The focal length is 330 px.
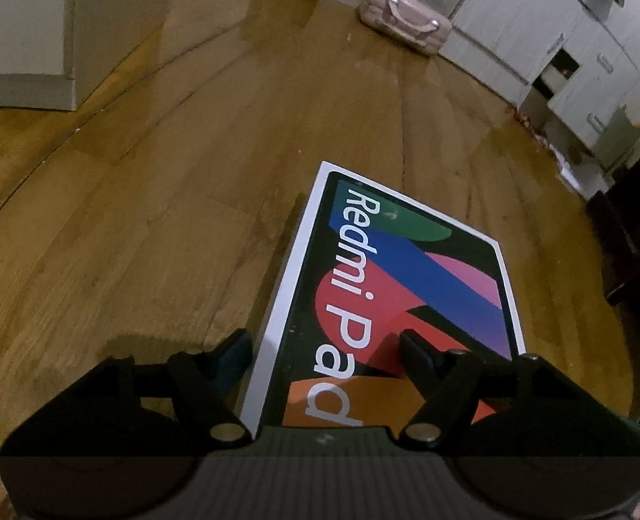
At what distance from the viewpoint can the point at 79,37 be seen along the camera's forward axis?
0.185 meters

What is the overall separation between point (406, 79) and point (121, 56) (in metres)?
0.544

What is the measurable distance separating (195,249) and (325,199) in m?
0.099

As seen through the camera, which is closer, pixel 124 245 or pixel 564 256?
pixel 124 245

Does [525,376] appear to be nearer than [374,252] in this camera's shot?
Yes

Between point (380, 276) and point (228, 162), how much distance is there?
0.185 metres

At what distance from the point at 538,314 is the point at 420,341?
0.327 m

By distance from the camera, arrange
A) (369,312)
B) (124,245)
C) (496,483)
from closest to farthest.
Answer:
(496,483)
(369,312)
(124,245)

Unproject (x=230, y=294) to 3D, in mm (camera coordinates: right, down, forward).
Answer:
(-60, 23, 218)

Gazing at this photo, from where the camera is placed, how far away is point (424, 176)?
1.329ft

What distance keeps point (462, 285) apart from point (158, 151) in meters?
0.263

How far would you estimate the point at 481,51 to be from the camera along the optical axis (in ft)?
2.940

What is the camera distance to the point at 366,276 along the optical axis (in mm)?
170

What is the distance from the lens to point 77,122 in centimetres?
23.9

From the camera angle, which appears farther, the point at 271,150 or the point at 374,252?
the point at 271,150

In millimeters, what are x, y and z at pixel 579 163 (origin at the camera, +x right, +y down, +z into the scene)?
(1074, -402, 1031)

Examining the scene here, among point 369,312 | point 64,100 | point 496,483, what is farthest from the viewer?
point 64,100

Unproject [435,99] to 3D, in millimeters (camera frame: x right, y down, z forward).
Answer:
(243, -338, 617)

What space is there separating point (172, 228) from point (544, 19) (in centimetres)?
128.3

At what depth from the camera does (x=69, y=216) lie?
19.4 centimetres

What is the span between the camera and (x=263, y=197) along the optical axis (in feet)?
0.910

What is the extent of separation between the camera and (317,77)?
0.450 m

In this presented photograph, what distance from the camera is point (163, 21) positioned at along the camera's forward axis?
39.8 cm
